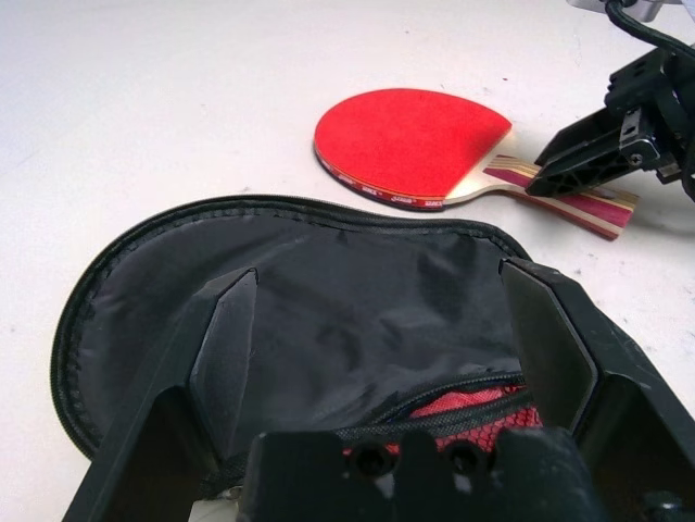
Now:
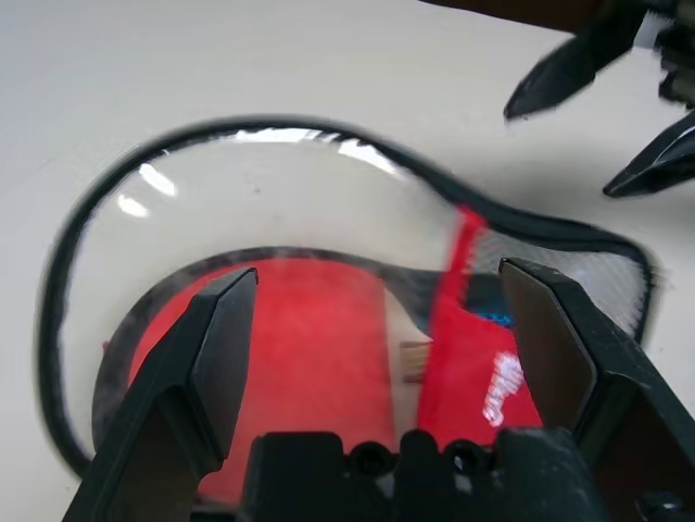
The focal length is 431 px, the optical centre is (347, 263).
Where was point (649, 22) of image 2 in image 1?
out of view
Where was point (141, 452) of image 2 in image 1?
on the gripper
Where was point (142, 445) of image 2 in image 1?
on the gripper
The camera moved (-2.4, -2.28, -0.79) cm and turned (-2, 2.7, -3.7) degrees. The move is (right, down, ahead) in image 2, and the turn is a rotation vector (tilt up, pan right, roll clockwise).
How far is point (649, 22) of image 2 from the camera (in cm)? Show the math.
Same point in image 1: out of view, so can't triangulate
Depth ≈ 21.2 cm
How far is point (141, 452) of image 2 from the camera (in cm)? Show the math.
Same point in image 1: it moves with the camera, so can't triangulate
Depth ≈ 6.8 cm
